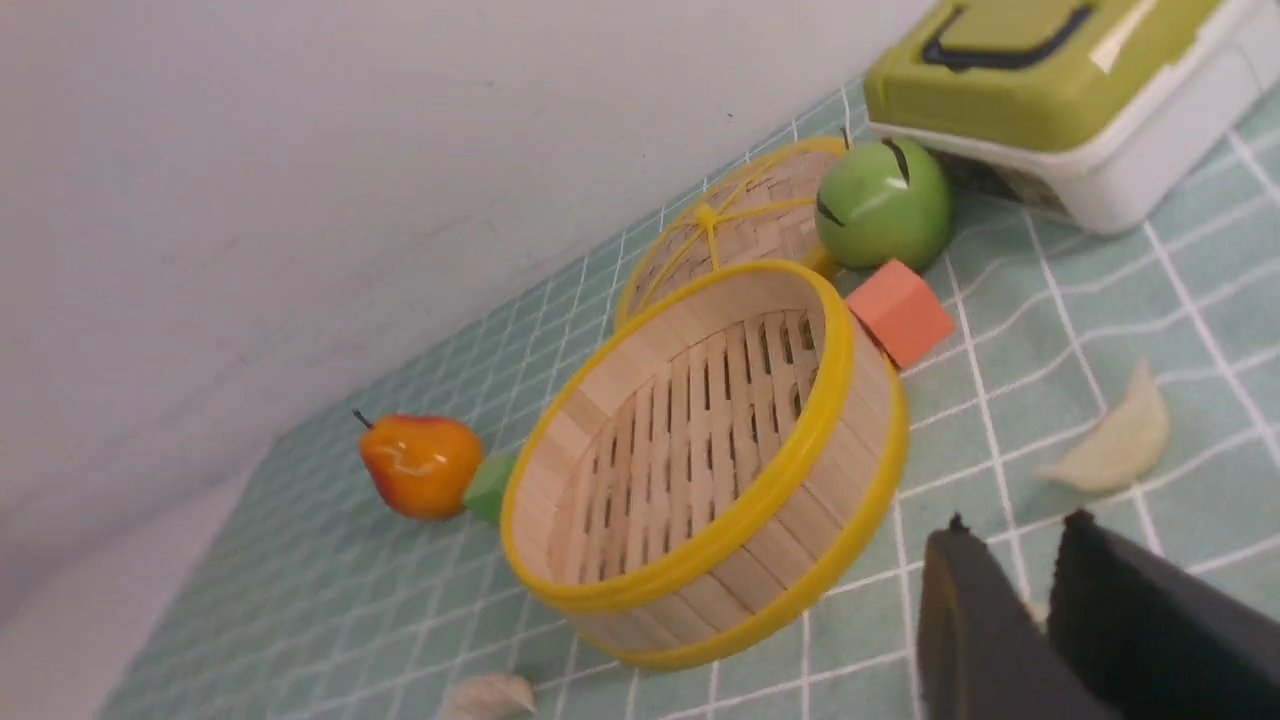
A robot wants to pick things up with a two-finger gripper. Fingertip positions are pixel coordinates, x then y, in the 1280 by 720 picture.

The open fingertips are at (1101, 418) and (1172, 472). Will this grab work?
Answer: Yes

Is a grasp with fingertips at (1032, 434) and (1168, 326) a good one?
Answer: No

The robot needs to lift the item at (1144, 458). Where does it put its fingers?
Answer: [[1047, 505], [1194, 391]]

